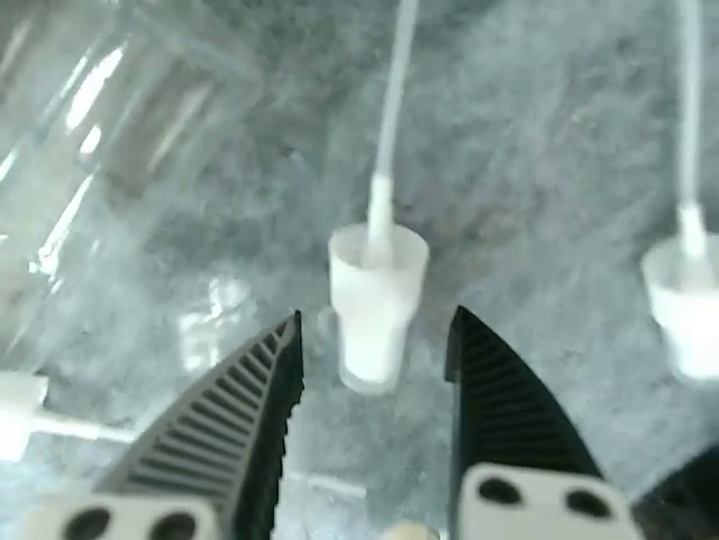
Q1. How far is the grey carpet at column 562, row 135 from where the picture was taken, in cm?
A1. Approximately 12.1 centimetres

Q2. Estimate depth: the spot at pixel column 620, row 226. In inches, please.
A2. Approximately 5.3 inches

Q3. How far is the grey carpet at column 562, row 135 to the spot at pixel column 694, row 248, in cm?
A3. Approximately 4.7 centimetres

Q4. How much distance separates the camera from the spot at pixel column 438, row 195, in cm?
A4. Approximately 12.8 centimetres

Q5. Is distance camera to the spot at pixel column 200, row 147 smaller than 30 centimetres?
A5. Yes

